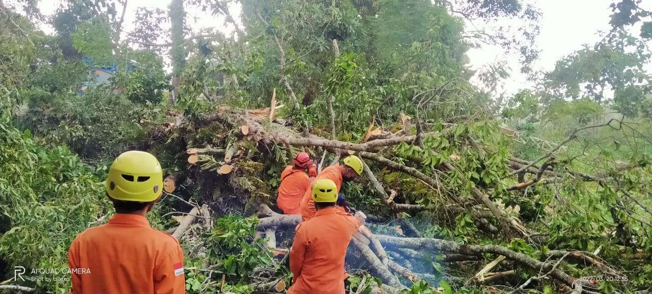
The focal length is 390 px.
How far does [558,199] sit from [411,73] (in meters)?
3.29

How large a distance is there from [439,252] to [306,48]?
5.01 m

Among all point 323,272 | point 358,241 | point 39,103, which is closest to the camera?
point 323,272

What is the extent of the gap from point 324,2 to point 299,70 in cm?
190

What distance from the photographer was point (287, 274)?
2.79 m

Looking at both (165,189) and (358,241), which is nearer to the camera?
(358,241)

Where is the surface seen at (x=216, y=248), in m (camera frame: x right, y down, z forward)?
(-0.89, 0.82, 3.17)

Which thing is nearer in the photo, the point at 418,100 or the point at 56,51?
the point at 418,100

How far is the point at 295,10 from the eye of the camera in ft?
24.1

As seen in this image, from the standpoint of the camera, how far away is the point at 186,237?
3732mm

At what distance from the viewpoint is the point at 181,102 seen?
16.4ft

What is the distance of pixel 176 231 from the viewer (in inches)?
150

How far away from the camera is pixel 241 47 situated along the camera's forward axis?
20.3 ft

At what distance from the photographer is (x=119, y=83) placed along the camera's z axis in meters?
7.12

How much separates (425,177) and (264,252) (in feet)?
6.36

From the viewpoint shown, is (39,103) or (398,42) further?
(398,42)

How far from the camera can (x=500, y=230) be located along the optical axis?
3.91m

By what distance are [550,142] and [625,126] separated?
237 cm

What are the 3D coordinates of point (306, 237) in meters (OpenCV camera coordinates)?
(-0.10, 0.46, 2.00)

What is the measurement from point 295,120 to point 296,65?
1.28m

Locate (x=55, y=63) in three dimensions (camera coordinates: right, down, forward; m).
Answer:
(-5.55, -1.72, 8.06)

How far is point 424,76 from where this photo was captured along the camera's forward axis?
226 inches

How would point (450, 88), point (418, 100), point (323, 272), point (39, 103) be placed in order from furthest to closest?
point (39, 103) → point (418, 100) → point (450, 88) → point (323, 272)
